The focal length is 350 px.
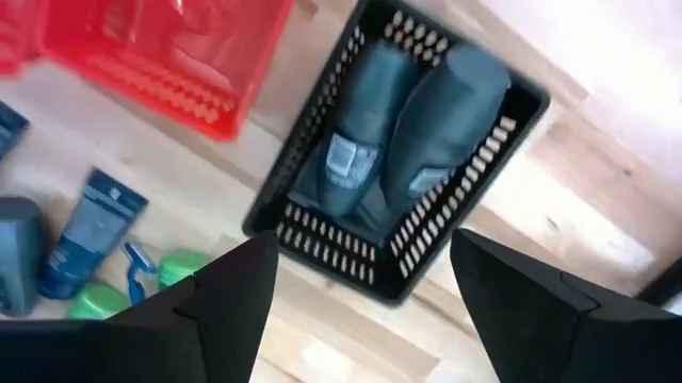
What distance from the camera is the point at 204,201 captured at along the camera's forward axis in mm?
263

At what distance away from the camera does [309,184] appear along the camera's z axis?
25.4 centimetres

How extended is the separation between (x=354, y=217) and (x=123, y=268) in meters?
0.196

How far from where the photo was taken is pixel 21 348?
0.035 meters

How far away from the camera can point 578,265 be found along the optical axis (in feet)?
0.884

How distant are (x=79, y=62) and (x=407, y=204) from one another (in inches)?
7.98

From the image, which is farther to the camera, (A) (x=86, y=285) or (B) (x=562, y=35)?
(A) (x=86, y=285)

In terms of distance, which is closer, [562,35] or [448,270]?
[562,35]

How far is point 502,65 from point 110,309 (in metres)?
0.322

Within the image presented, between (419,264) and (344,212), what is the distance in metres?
0.060

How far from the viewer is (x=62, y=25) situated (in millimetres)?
182

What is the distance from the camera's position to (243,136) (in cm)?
24.6

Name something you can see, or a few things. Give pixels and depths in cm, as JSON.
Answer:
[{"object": "dark basket", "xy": [501, 159], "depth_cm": 18.9}]

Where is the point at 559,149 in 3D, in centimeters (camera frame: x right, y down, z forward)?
(15.5, -2.8, 24.1)

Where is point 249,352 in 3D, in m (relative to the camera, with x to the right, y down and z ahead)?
(-0.022, 0.039, 0.084)

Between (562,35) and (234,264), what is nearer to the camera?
(234,264)

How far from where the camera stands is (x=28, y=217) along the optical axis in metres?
0.241

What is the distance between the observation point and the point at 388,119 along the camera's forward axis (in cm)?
19.7
